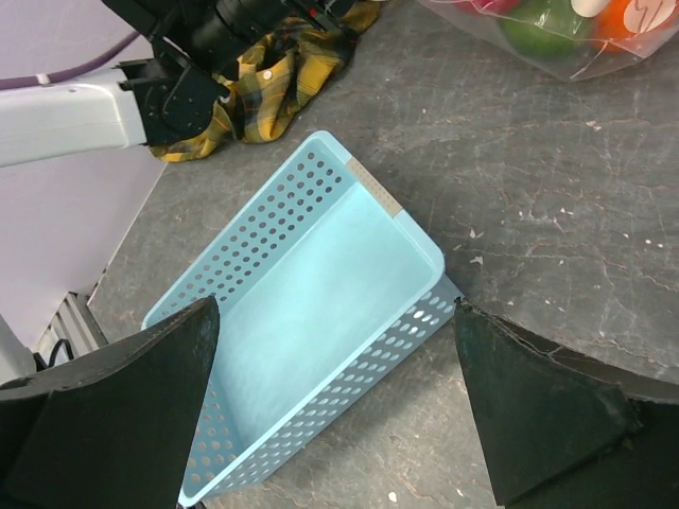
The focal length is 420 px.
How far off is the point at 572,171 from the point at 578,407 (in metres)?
0.312

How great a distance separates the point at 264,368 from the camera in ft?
1.451

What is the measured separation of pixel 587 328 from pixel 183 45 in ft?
1.289

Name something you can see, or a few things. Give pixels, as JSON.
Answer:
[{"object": "bag", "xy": [594, 54]}]

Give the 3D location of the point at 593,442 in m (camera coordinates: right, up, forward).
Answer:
(0.042, -0.031, 0.068)

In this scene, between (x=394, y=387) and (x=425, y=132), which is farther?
(x=425, y=132)

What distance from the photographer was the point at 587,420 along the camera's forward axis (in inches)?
2.74

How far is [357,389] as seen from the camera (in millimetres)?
345

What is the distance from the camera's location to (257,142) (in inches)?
23.25

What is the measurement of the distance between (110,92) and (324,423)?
12.86 inches

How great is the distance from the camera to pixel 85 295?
2.605 feet

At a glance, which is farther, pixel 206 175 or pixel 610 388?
pixel 206 175

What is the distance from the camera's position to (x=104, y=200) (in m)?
0.765

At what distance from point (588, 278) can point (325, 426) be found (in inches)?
9.78

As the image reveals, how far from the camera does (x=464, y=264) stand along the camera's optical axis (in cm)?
35.6

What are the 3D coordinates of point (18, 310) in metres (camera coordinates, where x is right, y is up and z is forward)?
(-0.586, -0.099, 0.749)

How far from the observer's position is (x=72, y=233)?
75.4cm

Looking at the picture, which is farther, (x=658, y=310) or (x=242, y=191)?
(x=242, y=191)
